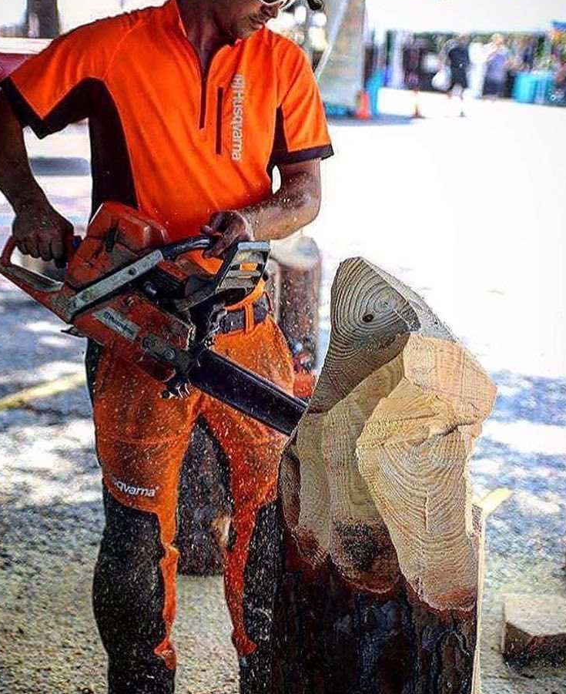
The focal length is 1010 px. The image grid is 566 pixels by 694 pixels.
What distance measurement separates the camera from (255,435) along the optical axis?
239 cm

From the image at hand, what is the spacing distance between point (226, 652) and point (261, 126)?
159 cm

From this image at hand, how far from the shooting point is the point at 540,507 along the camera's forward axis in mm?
4104

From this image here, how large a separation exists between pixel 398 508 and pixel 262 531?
39.2 inches

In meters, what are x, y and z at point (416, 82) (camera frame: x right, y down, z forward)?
(3.37, -6.69, 25.62)

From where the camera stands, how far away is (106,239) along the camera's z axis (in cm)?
223

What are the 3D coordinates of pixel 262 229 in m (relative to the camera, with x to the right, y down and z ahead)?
(-0.05, -0.27, 2.35)

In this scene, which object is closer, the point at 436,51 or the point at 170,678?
the point at 170,678

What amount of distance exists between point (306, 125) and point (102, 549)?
1133 mm

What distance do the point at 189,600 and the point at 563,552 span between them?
4.60 ft

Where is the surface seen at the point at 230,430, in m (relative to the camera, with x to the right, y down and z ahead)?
(-0.12, 0.20, 2.39)

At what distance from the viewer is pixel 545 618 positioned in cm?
314

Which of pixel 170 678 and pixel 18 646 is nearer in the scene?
pixel 170 678

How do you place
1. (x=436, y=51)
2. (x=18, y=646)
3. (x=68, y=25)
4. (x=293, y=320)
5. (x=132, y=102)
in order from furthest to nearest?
(x=436, y=51) → (x=68, y=25) → (x=293, y=320) → (x=18, y=646) → (x=132, y=102)

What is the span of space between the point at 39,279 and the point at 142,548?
685mm

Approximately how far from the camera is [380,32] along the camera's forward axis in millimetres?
24003

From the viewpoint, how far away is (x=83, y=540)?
3.69m

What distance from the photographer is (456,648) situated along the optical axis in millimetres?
1602

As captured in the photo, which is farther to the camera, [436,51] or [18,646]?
[436,51]

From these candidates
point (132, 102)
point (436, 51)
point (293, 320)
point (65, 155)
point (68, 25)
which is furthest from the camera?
point (436, 51)

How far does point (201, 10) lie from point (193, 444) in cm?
145

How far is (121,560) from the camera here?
93.6 inches

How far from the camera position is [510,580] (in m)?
3.56
